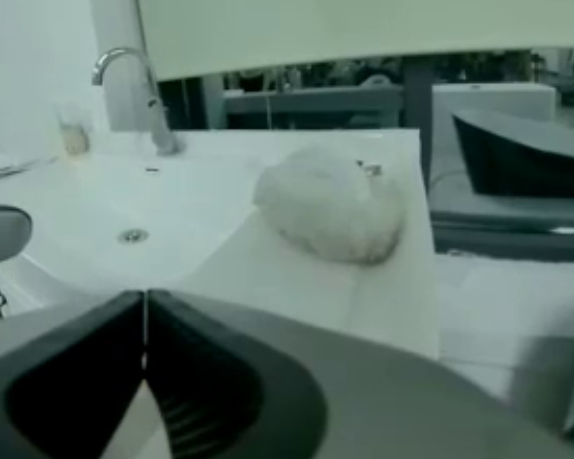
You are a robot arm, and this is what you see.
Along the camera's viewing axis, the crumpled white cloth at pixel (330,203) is 0.350 m out.
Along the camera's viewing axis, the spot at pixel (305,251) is 0.366 m out.
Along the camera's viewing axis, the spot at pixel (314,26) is 0.680 m out.
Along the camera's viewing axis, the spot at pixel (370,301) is 0.287 m out.
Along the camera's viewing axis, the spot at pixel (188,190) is 0.600 m out.
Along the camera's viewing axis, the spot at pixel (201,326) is 0.086 m out.
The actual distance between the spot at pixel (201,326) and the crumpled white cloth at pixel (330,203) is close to 0.277 m.
